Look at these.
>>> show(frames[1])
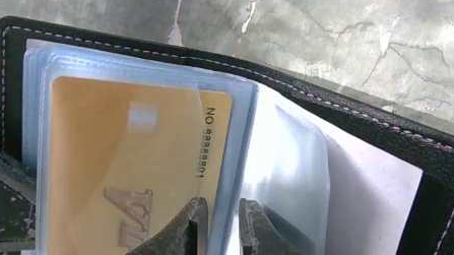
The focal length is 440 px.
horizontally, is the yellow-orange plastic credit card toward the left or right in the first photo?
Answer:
left
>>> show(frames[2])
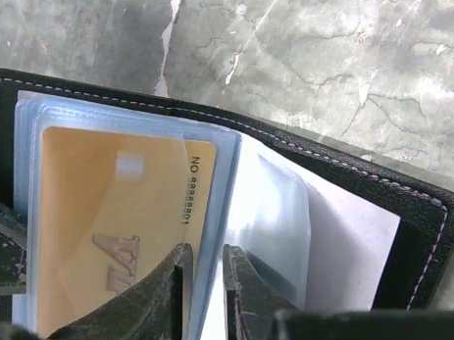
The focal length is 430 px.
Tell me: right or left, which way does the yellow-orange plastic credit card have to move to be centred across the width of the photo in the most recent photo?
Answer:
right
